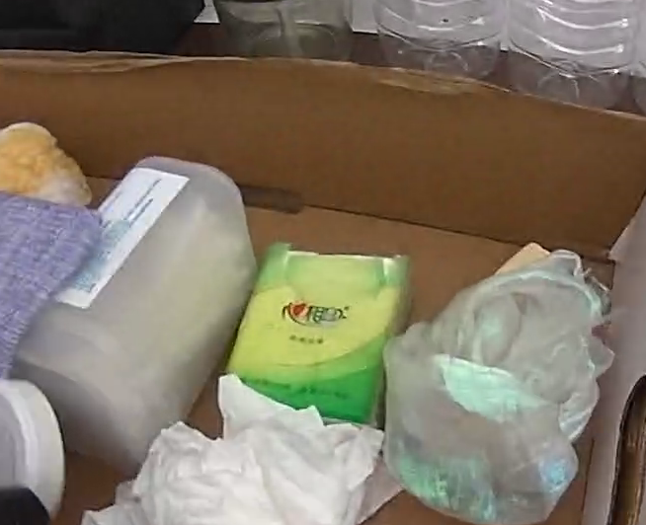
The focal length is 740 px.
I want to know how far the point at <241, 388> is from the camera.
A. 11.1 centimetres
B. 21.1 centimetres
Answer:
B
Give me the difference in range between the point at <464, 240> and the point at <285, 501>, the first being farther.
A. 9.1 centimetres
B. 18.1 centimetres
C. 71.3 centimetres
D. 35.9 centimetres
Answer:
A
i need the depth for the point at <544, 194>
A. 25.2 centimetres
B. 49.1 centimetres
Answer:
A
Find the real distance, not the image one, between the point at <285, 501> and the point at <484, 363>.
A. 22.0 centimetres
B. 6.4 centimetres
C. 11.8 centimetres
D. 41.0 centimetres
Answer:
B
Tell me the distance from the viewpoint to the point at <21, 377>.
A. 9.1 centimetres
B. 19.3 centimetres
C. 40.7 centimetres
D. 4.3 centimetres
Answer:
B
